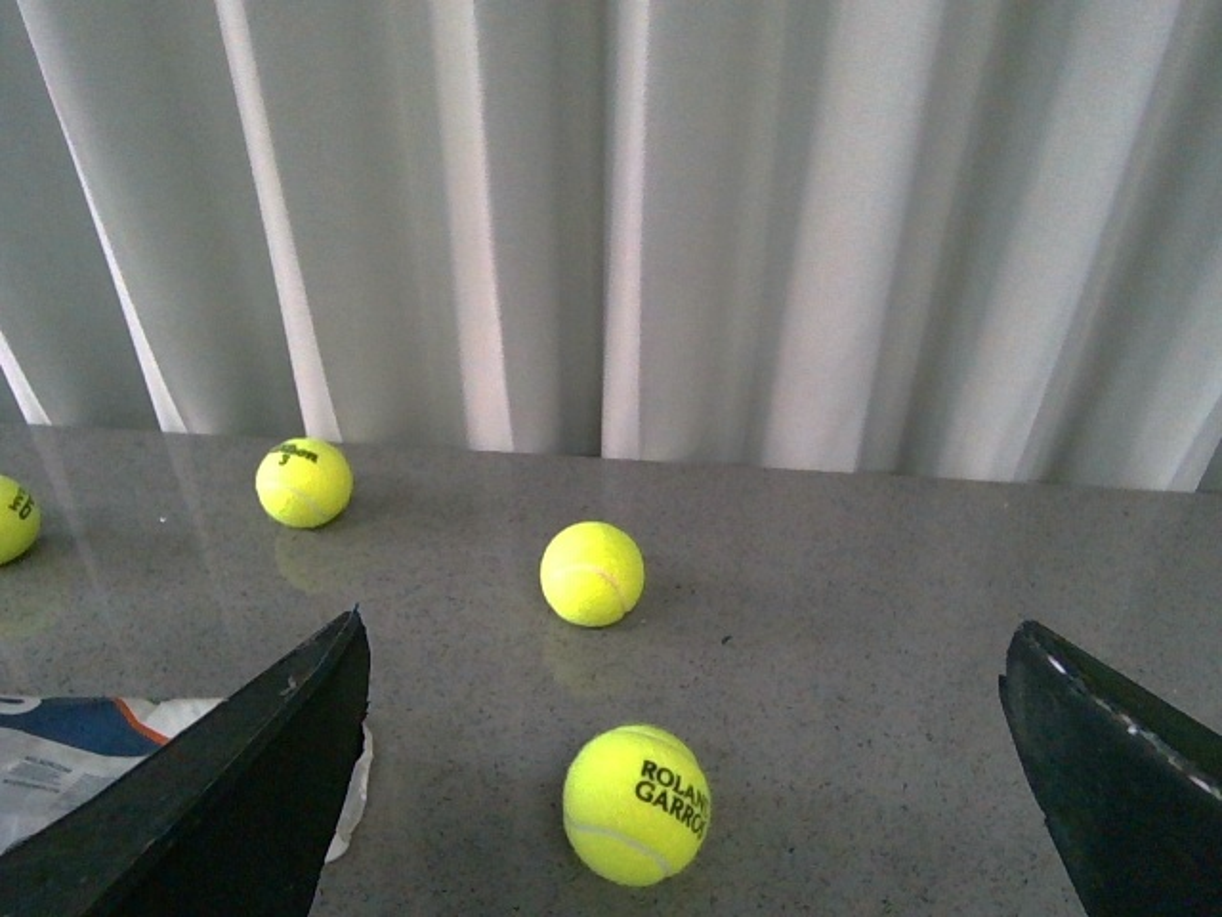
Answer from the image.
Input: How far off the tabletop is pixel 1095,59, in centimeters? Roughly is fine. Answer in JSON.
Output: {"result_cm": 34}
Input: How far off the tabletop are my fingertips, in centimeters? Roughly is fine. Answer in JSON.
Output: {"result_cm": 28}
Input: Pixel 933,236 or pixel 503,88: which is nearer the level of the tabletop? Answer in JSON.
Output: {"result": "pixel 933,236"}
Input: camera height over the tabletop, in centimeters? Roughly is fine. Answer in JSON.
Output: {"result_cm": 35}
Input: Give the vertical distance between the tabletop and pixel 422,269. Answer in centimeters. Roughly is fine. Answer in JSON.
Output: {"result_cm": 16}
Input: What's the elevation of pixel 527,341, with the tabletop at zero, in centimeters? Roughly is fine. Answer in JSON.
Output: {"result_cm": 11}
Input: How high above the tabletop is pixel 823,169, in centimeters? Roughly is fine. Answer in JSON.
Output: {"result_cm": 26}
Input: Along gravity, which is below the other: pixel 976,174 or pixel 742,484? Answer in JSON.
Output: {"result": "pixel 742,484"}
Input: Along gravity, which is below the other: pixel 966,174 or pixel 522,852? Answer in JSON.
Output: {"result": "pixel 522,852"}
